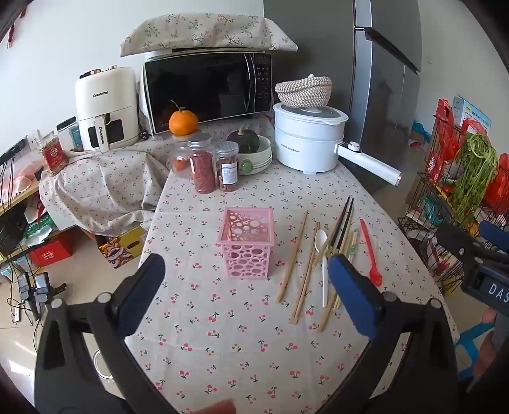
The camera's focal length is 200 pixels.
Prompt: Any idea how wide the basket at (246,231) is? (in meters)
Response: 0.074m.

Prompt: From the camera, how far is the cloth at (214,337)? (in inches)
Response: 9.1in.

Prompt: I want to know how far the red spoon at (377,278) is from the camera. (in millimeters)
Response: 282mm.

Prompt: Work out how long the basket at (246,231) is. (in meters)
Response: 0.118m.

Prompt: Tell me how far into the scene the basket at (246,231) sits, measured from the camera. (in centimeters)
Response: 33.6cm.

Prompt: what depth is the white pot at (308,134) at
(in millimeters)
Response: 483mm.

